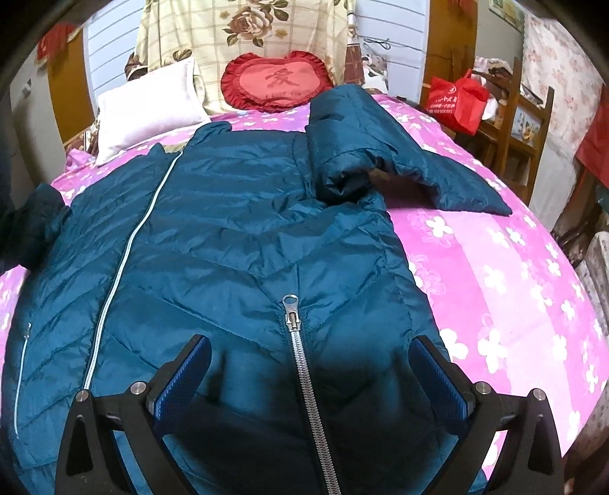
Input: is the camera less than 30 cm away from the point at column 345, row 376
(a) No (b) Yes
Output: b
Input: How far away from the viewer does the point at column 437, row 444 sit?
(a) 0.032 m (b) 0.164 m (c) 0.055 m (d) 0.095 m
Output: d
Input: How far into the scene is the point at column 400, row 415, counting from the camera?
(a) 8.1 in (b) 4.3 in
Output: b
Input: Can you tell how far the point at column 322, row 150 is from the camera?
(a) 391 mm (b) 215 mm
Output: b
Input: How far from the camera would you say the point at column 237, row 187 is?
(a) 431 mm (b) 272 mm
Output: b
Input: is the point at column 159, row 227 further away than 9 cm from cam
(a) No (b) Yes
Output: b
